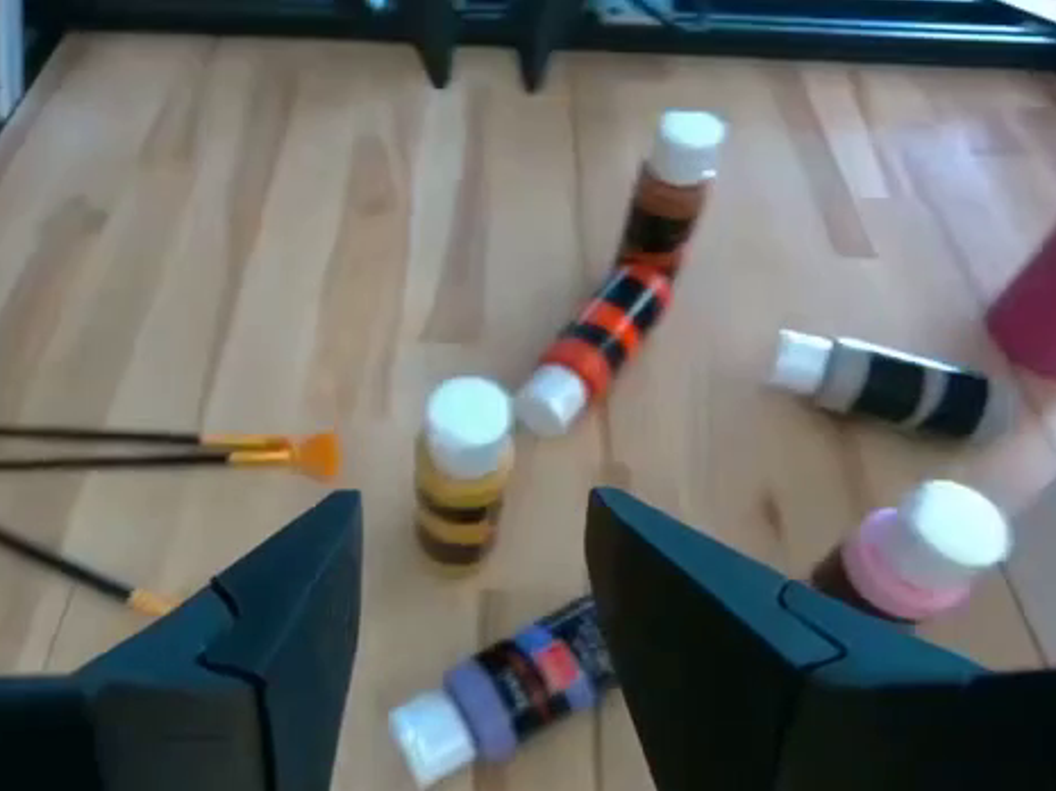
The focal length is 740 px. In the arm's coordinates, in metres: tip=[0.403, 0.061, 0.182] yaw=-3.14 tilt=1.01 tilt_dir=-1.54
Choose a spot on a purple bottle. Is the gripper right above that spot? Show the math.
Purple bottle: at (539, 678)
Going straight down, the gripper lands at: (477, 769)
Gap right in the picture ≈ 0.022 m
Gap up in the picture ≈ 0.026 m
Picture right, in the arm's axes = (cos(yaw), sin(yaw)) = (cos(-3.14), sin(-3.14)) = (-1.000, -0.002)
Picture up, in the arm's axes = (-sin(yaw), cos(yaw)) = (0.002, -1.000)
Move = gap right · picture right + gap up · picture up = 0.022 · (-1.000, -0.002) + 0.026 · (0.002, -1.000) = (-0.022, -0.026) m
Goal = tip + move = (0.403, 0.061) + (-0.022, -0.026) = (0.381, 0.035) m
Length of the move = √((-0.022)² + (-0.026)²) = 0.034 m
Lined up (within 0.02 m)? 0.034 ≥ 0.02, so no
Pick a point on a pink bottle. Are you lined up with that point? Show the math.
Pink bottle: at (907, 567)
Going straight down, the gripper lands at: (477, 769)
Gap right in the picture ≈ 0.130 m
Gap up in the picture ≈ 0.043 m
Picture right, in the arm's axes = (cos(yaw), sin(yaw)) = (cos(-3.14), sin(-3.14)) = (-1.000, -0.002)
Picture up, in the arm's axes = (-sin(yaw), cos(yaw)) = (0.002, -1.000)
Move = gap right · picture right + gap up · picture up = 0.130 · (-1.000, -0.002) + 0.043 · (0.002, -1.000) = (-0.130, -0.043) m
Goal = tip + move = (0.403, 0.061) + (-0.130, -0.043) = (0.273, 0.018) m
Length of the move = √((-0.130)² + (-0.043)²) = 0.137 m
Lined up (within 0.02 m)? 0.137 ≥ 0.02, so no
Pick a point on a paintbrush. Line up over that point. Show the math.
Paintbrush: at (57, 564)
Going straight down, the gripper lands at: (477, 769)
Gap right in the picture ≈ -0.170 m
Gap up in the picture ≈ 0.078 m
Picture right, in the arm's axes = (cos(yaw), sin(yaw)) = (cos(-3.14), sin(-3.14)) = (-1.000, -0.002)
Picture up, in the arm's axes = (-sin(yaw), cos(yaw)) = (0.002, -1.000)
Move = gap right · picture right + gap up · picture up = -0.170 · (-1.000, -0.002) + 0.078 · (0.002, -1.000) = (0.170, -0.078) m
Goal = tip + move = (0.403, 0.061) + (0.170, -0.078) = (0.573, -0.017) m
Length of the move = √(0.170² + (-0.078)²) = 0.187 m
Lined up before the move (within 0.02 m)? 0.187 ≥ 0.02, so no
